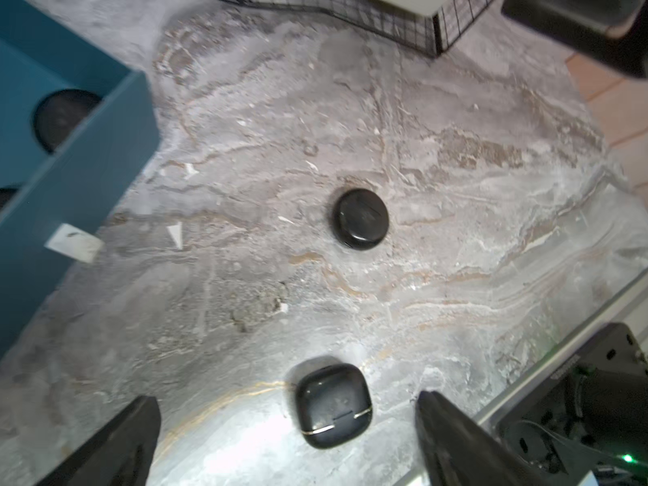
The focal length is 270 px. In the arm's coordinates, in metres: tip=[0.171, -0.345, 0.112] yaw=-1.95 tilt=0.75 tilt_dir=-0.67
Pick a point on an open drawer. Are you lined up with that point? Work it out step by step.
Open drawer: pixel (10, 262)
Spot straight below the gripper: (250, 362)
Offset right in the picture ≈ -0.117 m
Offset up in the picture ≈ 0.051 m
Picture right, in the arm's axes = (cos(yaw), sin(yaw)) = (cos(-1.95), sin(-1.95)) = (-0.370, -0.929)
Picture up, in the arm's axes = (-sin(yaw), cos(yaw)) = (0.929, -0.370)
Move = offset right · picture right + offset up · picture up = -0.117 · (-0.370, -0.929) + 0.051 · (0.929, -0.370) = (0.091, 0.090) m
Target = tip + move = (0.171, -0.345) + (0.091, 0.090) = (0.262, -0.255) m
Length of the move = √(0.091² + 0.090²) = 0.128 m
Lined up (within 0.02 m)? 0.128 ≥ 0.02, so no
